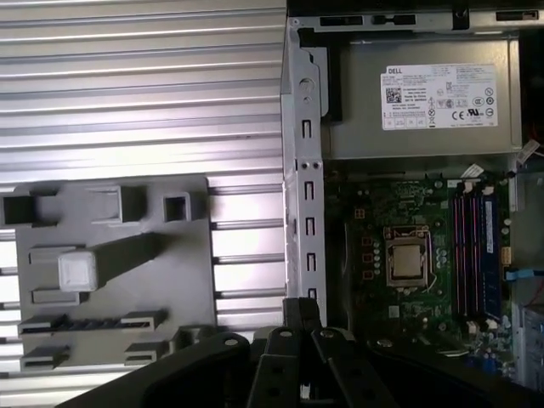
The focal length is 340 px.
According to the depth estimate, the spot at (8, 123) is 37.8 centimeters from the camera.
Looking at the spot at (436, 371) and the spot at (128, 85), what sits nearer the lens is the spot at (436, 371).
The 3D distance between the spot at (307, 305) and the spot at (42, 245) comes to 35.0 centimeters.
